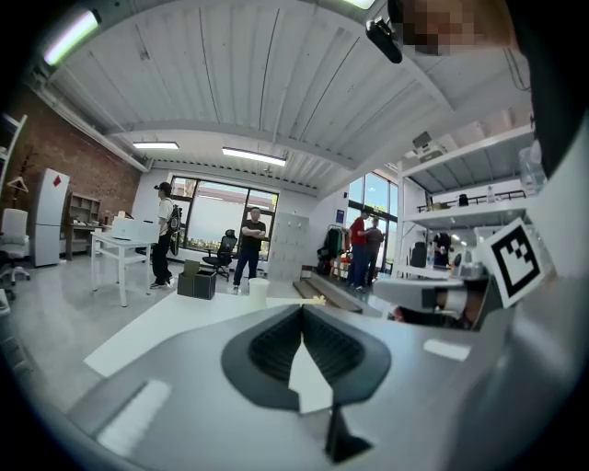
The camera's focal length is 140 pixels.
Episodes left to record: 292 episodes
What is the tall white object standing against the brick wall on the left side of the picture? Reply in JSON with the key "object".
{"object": "refrigerator"}
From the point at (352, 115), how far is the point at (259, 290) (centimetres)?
226 centimeters
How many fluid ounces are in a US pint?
There are 16 US fluid ounces in a US pint.
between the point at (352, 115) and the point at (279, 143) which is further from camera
the point at (279, 143)
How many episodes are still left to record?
292 episodes
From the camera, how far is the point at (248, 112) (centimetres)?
160 centimeters
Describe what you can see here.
A wide-angle view over a dark gripper shows a white table with a cup and a dark box on it, in a bright room where several people stand near large windows.
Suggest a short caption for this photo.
Gripper's view of a busy workshop
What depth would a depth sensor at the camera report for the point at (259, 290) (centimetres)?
36 centimeters
